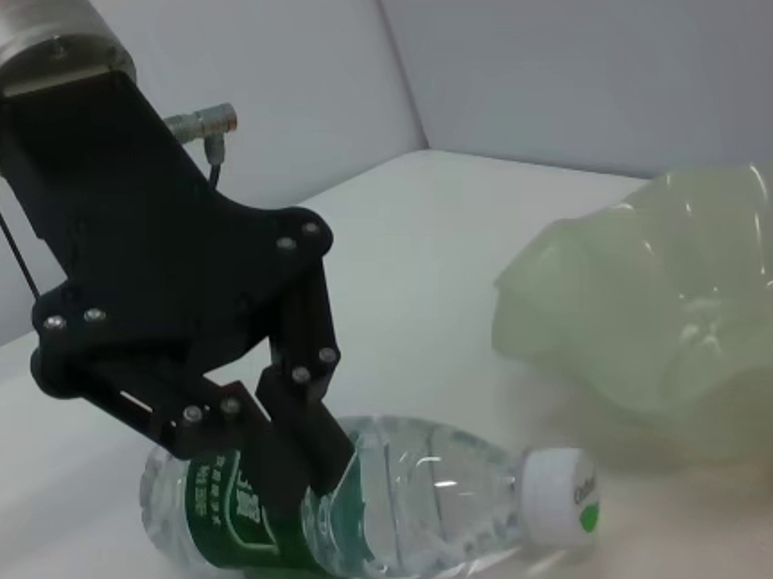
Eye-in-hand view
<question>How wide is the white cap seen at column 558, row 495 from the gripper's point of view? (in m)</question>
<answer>Approximately 0.026 meters</answer>
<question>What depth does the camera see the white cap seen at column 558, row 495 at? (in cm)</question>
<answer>Approximately 35.8 centimeters</answer>
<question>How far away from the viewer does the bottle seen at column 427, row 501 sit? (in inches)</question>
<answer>Approximately 15.1 inches</answer>
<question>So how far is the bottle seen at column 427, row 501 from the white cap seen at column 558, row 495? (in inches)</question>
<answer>Approximately 1.8 inches</answer>
